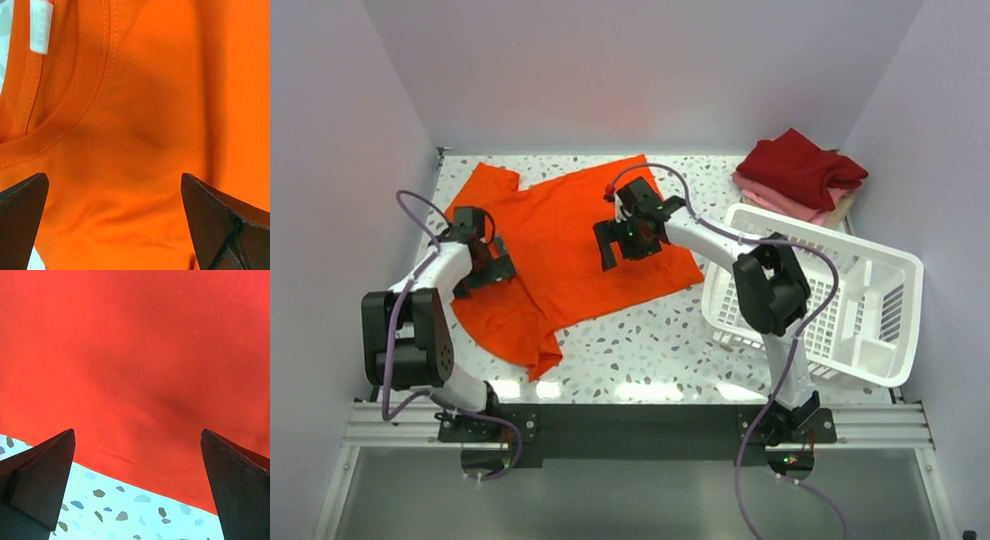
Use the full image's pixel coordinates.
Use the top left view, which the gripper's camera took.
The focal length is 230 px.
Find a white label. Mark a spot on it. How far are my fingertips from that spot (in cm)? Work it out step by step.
Where the fingertips would meet: at (113, 178), depth ≈ 14.8 cm
White label: at (41, 23), depth ≈ 12.7 cm
Ahead = object depth − fingertip depth = 12.7 − 14.8 = -2.1 cm
Right of the fingertips ≈ -3.9 cm
Down from the fingertips ≈ -9.0 cm
Total distance = √(ahead² + right² + down²) = √((-2.1)² + (-3.9)² + (-9.0)²) = 10.0 cm
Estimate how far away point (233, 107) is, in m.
0.16
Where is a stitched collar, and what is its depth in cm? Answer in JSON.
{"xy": [43, 141], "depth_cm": 16.5}
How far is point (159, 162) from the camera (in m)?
0.17
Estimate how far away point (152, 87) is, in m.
0.15
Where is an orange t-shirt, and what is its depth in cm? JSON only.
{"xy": [181, 103], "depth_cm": 15.7}
